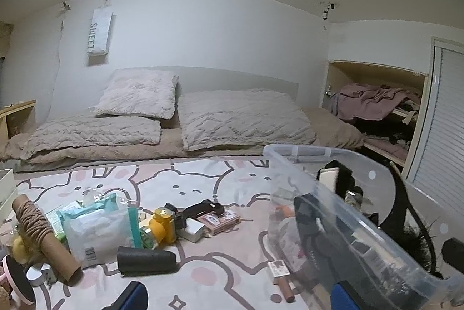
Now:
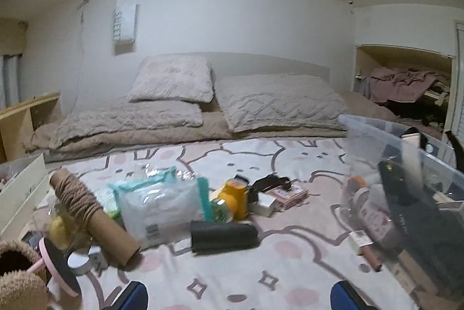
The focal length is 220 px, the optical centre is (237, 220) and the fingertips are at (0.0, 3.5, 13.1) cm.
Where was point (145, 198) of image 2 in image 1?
[84, 225]
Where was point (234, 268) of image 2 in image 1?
[151, 290]
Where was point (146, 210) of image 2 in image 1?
[85, 235]
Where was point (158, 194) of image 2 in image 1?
[94, 222]
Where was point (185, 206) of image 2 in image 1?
[117, 233]
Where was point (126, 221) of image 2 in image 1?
[70, 243]
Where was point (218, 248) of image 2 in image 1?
[141, 271]
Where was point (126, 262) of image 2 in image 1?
[68, 278]
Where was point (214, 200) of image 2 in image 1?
[142, 228]
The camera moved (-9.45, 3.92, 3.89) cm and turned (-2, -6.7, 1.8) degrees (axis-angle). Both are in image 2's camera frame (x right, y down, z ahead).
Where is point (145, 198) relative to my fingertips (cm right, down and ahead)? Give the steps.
Same point in image 1: (84, 225)
Lens distortion: too large to triangulate
Depth ≈ 32.8 cm
Right of the camera ≈ -14.6 cm
Down from the camera ≈ -3.6 cm
From the fingertips = (right, down, depth) − fingertips = (-14.6, -3.6, 32.8) − (0.0, 3.5, 13.1) = (-14.6, -7.1, 19.7) cm
Between the fingers? no
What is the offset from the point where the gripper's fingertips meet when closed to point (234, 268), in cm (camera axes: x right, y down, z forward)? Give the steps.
Same point in image 1: (151, 290)
Lens distortion: too large to triangulate
Depth ≈ 30.9 cm
Right of the camera = (x − centre x) × depth / focal length = (234 − 237) × 30.9 / 220 = -0.4 cm
Down from the camera = (y − centre y) × depth / focal length = (268 − 220) × 30.9 / 220 = 6.7 cm
From the fingertips = (right, down, depth) − fingertips = (-0.4, 6.7, 30.9) − (0.0, 3.5, 13.1) = (-0.4, 3.2, 17.8) cm
Between the fingers? no
